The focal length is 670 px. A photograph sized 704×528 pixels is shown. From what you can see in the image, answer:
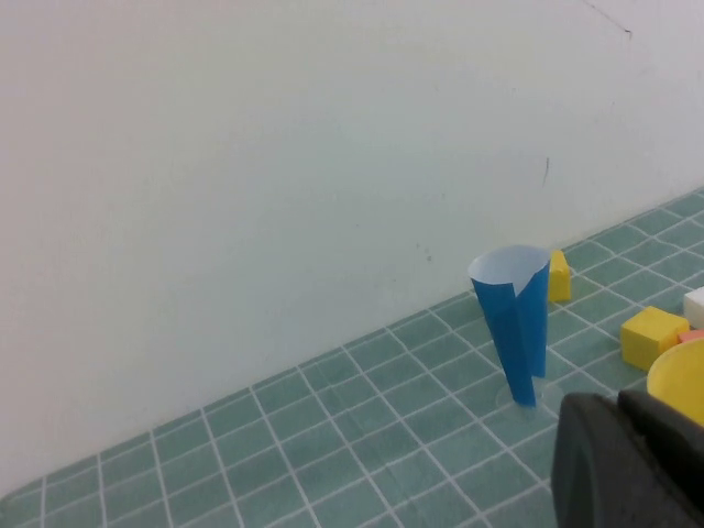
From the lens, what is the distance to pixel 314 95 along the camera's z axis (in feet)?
1.937

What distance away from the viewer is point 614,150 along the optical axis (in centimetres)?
74.7

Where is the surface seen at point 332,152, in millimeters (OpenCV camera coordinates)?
(-20, -110, 616)

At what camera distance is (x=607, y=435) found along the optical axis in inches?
3.77

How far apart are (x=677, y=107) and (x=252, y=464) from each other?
0.601 m

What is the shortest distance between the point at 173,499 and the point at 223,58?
0.360m

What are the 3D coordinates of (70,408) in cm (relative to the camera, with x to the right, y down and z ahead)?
(-25.4, 12.3, 60.4)

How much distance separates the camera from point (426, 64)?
0.622 meters

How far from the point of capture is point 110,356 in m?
0.601

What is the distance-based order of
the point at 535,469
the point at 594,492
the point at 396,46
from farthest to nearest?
the point at 396,46
the point at 535,469
the point at 594,492

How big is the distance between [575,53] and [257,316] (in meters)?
0.415

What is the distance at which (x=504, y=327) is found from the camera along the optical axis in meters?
0.486

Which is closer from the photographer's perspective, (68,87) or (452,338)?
(68,87)

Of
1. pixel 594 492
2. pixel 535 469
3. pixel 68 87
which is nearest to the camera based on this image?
pixel 594 492

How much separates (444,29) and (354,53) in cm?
9.2

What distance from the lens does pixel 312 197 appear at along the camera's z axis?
24.57 inches

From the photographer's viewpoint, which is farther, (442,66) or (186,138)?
(442,66)

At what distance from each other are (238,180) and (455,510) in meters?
0.325

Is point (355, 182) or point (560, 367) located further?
point (355, 182)

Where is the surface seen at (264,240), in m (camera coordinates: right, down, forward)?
(-0.084, -0.029, 0.620)

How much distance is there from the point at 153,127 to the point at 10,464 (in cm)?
32.7

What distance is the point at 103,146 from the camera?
53.8 centimetres

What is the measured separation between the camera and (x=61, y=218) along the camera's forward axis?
21.42 inches
